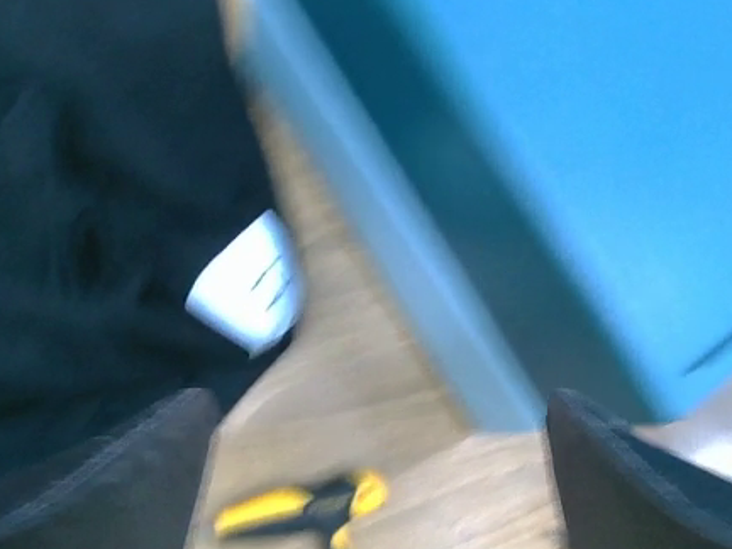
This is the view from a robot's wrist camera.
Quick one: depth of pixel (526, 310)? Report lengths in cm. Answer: 22.8
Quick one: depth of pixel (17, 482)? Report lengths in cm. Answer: 9.4
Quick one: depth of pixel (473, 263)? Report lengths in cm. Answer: 24.5
